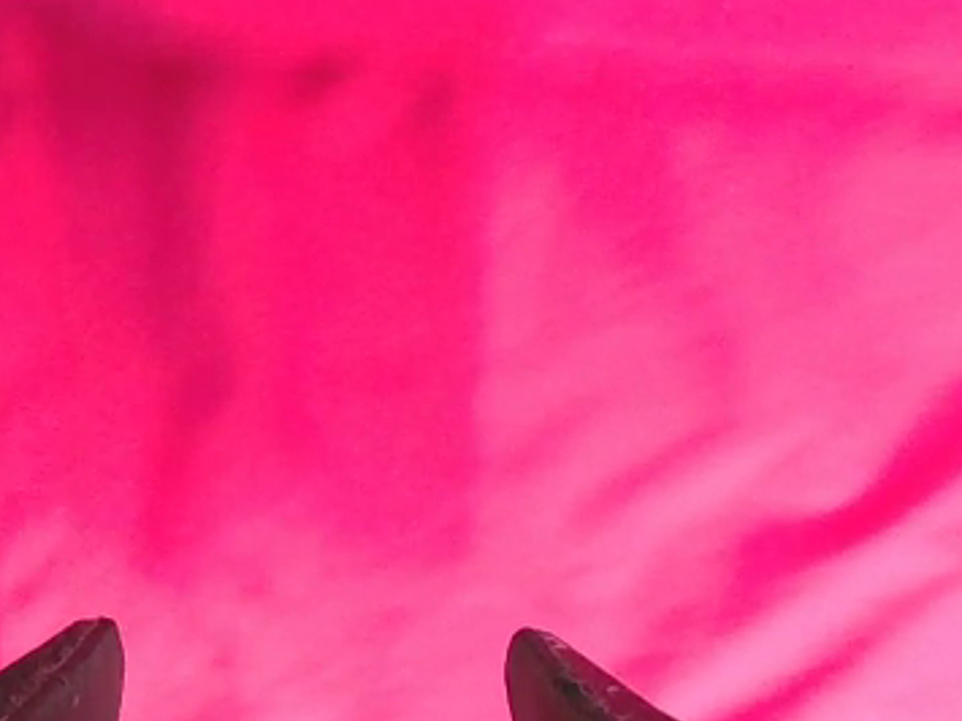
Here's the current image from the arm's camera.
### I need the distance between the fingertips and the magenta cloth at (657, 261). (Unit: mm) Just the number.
80

